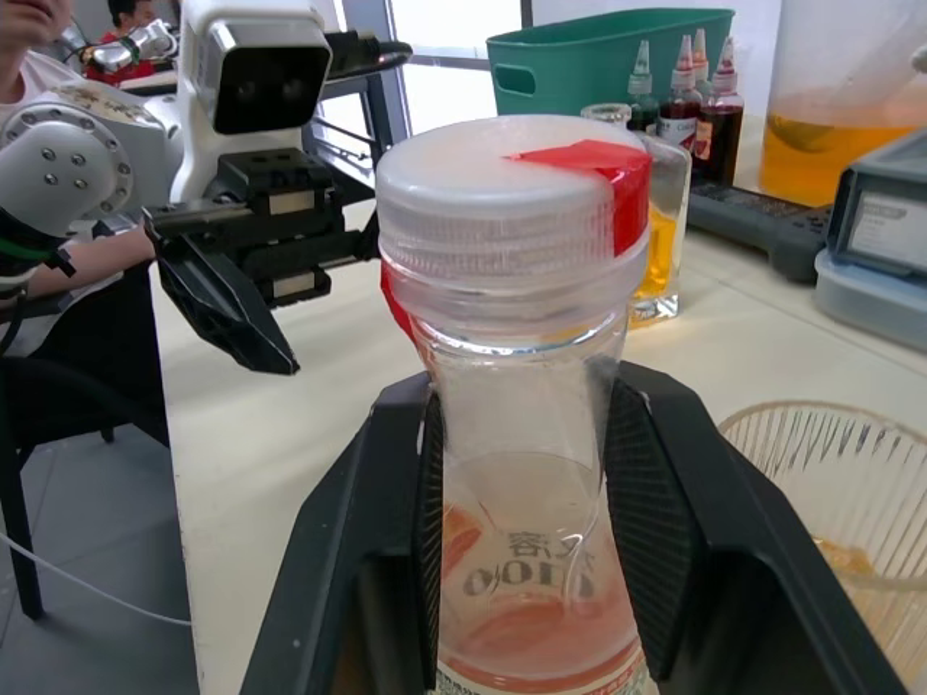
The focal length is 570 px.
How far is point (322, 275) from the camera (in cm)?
25.0
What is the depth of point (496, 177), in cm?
7.0
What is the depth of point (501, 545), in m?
0.099
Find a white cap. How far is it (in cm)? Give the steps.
Location: (474, 220)
Endpoints: (380, 227), (612, 214)
Span in pixels = √((612 − 380)² + (227 − 214)²) = 232 px
Actual span ≈ 2.9 cm
Distance = focal length × actual span ÷ span in pixels = 570 × 2.9 ÷ 232 = 7.1 cm
